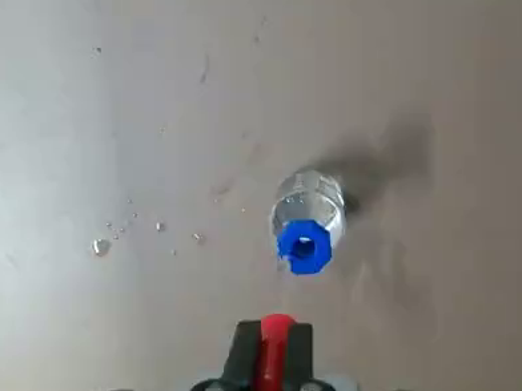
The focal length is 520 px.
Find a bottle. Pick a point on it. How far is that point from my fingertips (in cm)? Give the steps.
Where the fingertips would meet: pixel (277, 347), depth ≈ 15.6 cm
Bottle: pixel (308, 214), depth ≈ 34.8 cm
Forward = object depth − fingertip depth = 34.8 − 15.6 = 19.2 cm
Right of the fingertips ≈ 1.0 cm
Down from the fingertips ≈ -2.3 cm
Total distance = √(forward² + right² + down²) = √(19.2² + 1.0² + (-2.3)²) = 19.4 cm
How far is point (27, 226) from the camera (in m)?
0.441
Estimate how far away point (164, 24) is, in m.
0.396
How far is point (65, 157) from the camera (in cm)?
42.5
